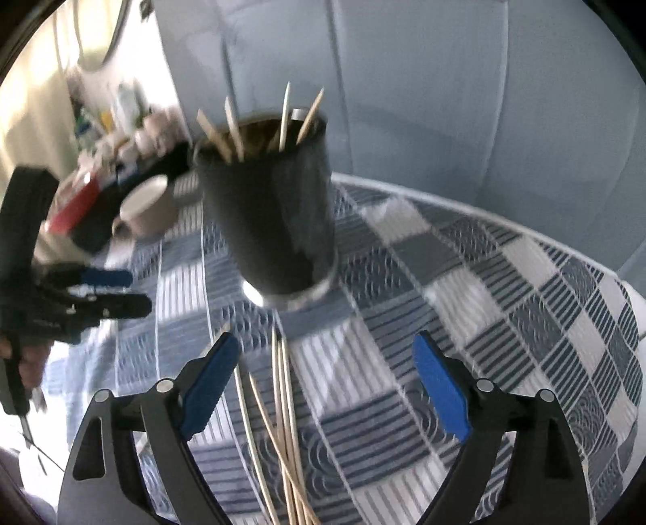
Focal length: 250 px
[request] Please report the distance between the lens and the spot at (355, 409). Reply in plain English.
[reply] The spot at (355, 409) has a depth from the camera of 18.6 centimeters.
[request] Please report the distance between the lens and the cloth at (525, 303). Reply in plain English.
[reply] The cloth at (525, 303) has a depth from the camera of 22.4 centimeters.
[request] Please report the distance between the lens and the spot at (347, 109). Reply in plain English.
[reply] The spot at (347, 109) has a depth from the camera of 29.3 centimeters.
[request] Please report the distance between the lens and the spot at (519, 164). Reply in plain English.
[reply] The spot at (519, 164) has a depth from the camera of 22.7 centimeters.
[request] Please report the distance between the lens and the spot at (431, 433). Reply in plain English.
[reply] The spot at (431, 433) has a depth from the camera of 16.2 centimeters.
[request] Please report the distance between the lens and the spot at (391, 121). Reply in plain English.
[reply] The spot at (391, 121) has a depth from the camera of 28.1 centimeters.
